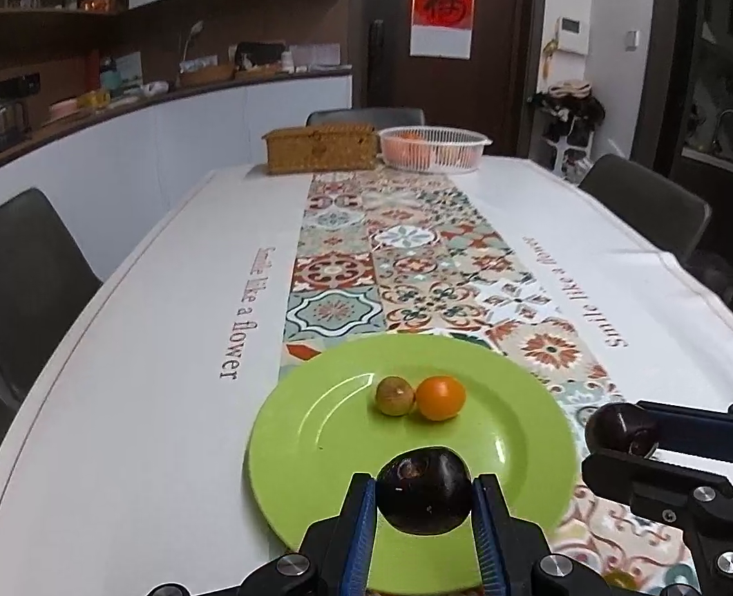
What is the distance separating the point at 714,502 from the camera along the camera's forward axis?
0.245 ft

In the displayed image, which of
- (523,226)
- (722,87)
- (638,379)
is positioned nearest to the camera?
(638,379)

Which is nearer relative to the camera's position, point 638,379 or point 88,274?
point 638,379

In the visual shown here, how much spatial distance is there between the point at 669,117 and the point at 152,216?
2249 mm

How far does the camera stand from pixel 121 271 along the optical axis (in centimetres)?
56.8

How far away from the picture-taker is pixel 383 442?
0.902 ft

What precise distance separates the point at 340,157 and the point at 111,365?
69.5cm

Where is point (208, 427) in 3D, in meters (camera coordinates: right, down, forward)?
(-0.123, 0.093, 0.299)

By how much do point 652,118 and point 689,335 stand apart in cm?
160.1

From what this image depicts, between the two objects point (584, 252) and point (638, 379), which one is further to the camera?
point (584, 252)

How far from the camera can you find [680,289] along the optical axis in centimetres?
48.0

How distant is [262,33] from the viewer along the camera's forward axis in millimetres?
1730

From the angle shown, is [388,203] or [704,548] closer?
[704,548]

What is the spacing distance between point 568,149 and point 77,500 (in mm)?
2219

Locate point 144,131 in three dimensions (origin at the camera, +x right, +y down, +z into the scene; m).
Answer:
(-0.930, -0.724, 1.506)

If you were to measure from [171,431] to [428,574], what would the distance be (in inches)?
8.73

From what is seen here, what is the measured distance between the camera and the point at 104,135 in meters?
1.202

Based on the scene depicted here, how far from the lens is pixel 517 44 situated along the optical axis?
6.400 feet

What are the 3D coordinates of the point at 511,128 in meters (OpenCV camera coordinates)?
(0.772, -0.985, 2.175)

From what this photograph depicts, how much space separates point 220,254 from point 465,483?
0.533 metres

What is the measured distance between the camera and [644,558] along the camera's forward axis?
0.181m

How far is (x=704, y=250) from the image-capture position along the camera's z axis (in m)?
1.781

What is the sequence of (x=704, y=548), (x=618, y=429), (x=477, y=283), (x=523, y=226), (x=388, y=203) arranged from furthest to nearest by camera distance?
(x=388, y=203) → (x=523, y=226) → (x=477, y=283) → (x=618, y=429) → (x=704, y=548)
